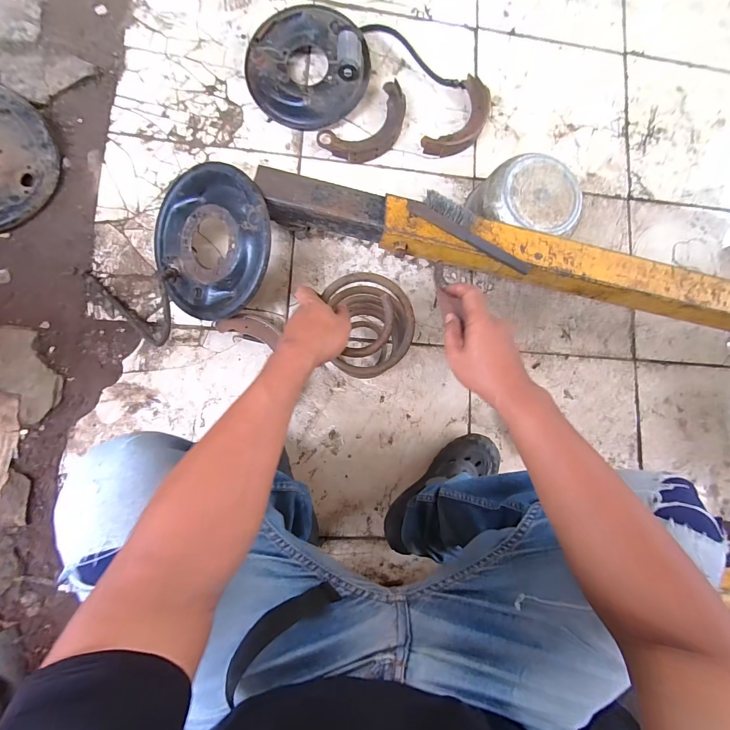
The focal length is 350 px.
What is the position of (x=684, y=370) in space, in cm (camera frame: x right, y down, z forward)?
(76.9, 1.3, 84.6)

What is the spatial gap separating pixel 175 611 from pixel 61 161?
893 millimetres

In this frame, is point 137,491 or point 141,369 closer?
point 137,491

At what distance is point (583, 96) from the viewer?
2.862 feet

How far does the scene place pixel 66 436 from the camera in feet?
2.188

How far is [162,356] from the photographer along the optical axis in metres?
0.708

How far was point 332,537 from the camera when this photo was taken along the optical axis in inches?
27.43

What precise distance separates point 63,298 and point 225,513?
0.716 metres

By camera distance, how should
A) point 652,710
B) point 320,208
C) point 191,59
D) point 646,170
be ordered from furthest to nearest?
point 646,170 → point 191,59 → point 320,208 → point 652,710

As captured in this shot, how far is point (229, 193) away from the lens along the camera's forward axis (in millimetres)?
615

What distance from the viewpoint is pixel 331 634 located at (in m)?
0.338

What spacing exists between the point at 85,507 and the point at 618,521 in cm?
40.7

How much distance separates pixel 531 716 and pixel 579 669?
6.5cm

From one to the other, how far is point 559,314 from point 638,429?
32.0 centimetres

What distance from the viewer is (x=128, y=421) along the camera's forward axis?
2.261 ft

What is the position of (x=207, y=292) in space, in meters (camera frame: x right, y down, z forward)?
(-0.296, -0.137, 0.663)

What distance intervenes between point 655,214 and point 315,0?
95.7 cm

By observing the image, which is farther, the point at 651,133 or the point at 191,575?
the point at 651,133

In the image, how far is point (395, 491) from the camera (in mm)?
725

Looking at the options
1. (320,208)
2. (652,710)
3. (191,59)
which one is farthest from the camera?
(191,59)

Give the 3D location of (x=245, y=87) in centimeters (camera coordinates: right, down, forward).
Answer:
(-26.4, -60.9, 77.4)

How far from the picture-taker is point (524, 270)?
612 mm

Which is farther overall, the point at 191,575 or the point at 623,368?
the point at 623,368
